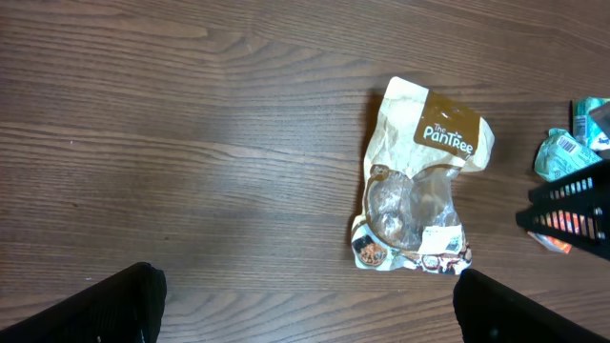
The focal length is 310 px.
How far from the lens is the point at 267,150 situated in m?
0.346

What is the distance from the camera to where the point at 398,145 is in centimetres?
33.6

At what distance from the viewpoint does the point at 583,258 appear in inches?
18.26

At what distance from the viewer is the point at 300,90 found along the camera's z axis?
1.169 ft

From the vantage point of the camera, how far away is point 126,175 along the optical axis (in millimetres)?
311

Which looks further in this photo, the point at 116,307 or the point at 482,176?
the point at 482,176

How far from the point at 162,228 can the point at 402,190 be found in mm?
259

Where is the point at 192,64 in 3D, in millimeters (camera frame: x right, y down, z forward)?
(-121, -115, 327)

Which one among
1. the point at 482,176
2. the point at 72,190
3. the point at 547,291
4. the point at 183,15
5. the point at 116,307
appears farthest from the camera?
the point at 547,291

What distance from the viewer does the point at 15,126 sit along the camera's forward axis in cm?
28.8

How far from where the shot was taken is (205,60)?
331 millimetres

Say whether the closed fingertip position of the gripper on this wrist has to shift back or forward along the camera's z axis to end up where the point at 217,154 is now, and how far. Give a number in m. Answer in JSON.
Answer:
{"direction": "forward", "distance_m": 0.238}

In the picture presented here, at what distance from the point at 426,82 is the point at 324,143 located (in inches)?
6.35

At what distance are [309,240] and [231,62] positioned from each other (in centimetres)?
21.7

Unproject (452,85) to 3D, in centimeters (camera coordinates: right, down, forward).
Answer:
(19.3, -11.5, 40.8)

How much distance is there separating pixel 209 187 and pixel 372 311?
0.800 ft

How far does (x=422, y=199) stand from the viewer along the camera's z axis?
0.348 meters

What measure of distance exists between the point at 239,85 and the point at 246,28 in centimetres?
6.5

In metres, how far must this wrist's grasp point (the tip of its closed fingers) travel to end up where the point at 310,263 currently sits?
0.272

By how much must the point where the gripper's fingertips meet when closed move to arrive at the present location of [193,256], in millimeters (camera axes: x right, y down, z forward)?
(-118, 56, 231)

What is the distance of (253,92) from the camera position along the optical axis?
1.125 ft

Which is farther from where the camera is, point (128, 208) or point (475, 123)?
point (475, 123)

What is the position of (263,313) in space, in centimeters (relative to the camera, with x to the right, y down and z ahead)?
(-4.8, 15.8, 34.4)

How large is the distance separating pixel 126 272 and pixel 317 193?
0.933 feet

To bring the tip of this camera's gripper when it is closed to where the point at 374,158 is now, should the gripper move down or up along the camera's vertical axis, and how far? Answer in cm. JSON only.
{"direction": "up", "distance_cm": 4.9}

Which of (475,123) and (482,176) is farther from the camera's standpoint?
(482,176)

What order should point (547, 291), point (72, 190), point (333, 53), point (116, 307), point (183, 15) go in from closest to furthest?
point (116, 307)
point (72, 190)
point (183, 15)
point (333, 53)
point (547, 291)
